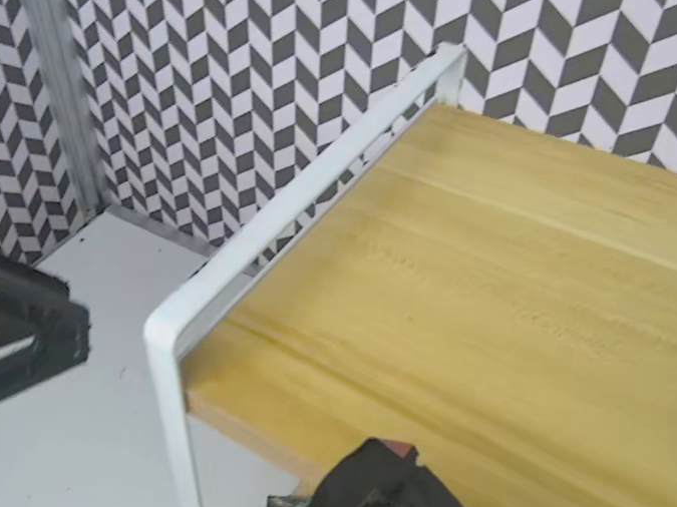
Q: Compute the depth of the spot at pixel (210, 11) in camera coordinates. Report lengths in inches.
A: approximately 24.3 inches
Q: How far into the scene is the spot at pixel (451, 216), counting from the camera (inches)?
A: approximately 10.7 inches
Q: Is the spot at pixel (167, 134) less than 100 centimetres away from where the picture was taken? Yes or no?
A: yes
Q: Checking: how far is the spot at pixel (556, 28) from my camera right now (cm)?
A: approximately 49.1 centimetres
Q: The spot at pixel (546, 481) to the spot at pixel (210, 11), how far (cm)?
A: approximately 52.6 centimetres
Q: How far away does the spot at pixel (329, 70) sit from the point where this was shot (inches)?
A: approximately 23.1 inches
